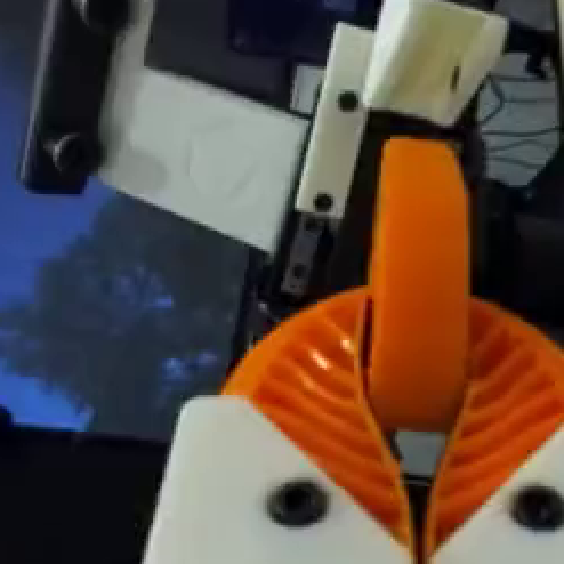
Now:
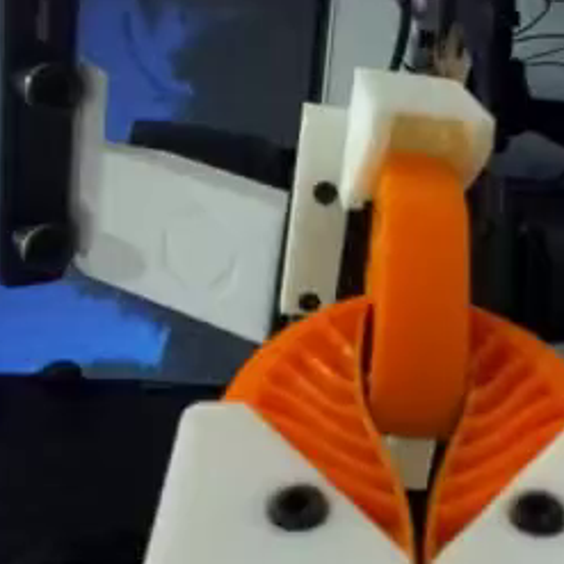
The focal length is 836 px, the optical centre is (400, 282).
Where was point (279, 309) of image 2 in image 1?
[292, 222]
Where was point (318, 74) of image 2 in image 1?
hidden
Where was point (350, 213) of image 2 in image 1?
[369, 115]
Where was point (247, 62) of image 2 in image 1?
hidden
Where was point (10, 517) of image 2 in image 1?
out of view
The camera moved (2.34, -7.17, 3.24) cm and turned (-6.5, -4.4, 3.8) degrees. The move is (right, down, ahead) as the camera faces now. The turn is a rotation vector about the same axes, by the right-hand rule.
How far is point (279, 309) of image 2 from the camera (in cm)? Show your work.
In image 1: (292, 222)
Lens distortion: small
With the camera's turn undone = (292, 222) rotated by (6.5, 4.4, -3.8) degrees = (349, 132)
Shift in y = 132 − 309 = -177 px
Pixels from centre = 132 − 282 = -150 px
Depth = (focal length × move down − pixels from centre × move ahead) ÷ shift = (836 × (-7.17) − (-150) × 3.24) ÷ (-177) = (-5994.12 − (-486)) ÷ (-177) = -5508.12 ÷ (-177) = 31.1 cm
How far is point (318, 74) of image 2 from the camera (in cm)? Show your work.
In image 1: hidden, so can't triangulate
Depth by eye ≈ 283.2 cm
